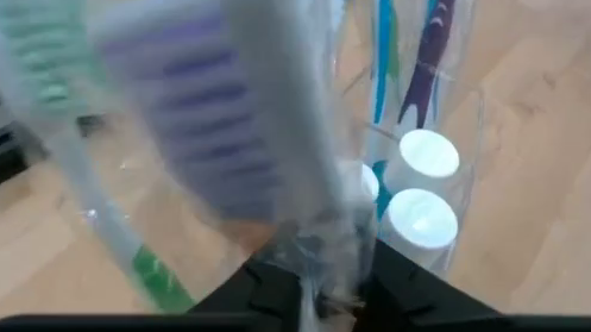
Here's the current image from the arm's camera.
I want to know how far pixel (491, 71) is from the camera. Report lengths in cm. Leave out the unit. 33.5
Depth of pixel (350, 68) from the viewer? Report lengths in cm. Leave out the unit. 31.3
How much farther into the scene does pixel (544, 274) lie than pixel (308, 276)? Report lengths in cm. Leave out the unit. 14.5
Farther one, pixel (263, 300) or pixel (513, 169)? pixel (513, 169)
Need depth of pixel (278, 299) from the camera. Report lengths in cm. Leave out the unit. 6.3
Calculate the distance from pixel (350, 68) to pixel (491, 71). Report lengths in cm. Leave out the unit. 12.6
What's the 3D distance pixel (308, 276) to pixel (544, 274)? Report lengths in cm. Leave out the unit. 20.5
